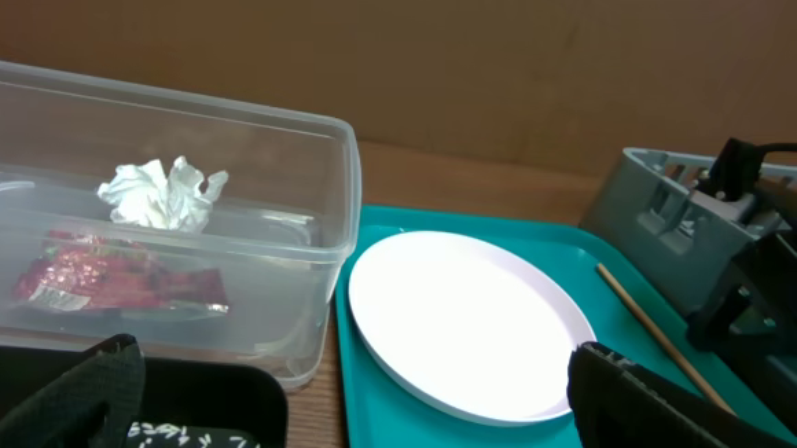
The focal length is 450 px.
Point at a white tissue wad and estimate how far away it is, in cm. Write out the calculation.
Pixel: (162, 202)
Edges: (103, 184), (217, 198)
Size in the image = sqrt((217 - 103)^2 + (198 - 184)^2) = 115 px
Actual size ≈ 8.7 cm
Distance = focal length * actual size / size in the image = 450 * 8.7 / 115 = 34.0 cm
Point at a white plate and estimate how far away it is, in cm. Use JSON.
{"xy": [472, 325], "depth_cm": 33.8}
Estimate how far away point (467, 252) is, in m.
0.402
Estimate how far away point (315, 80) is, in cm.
57.6
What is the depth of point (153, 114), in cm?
36.6
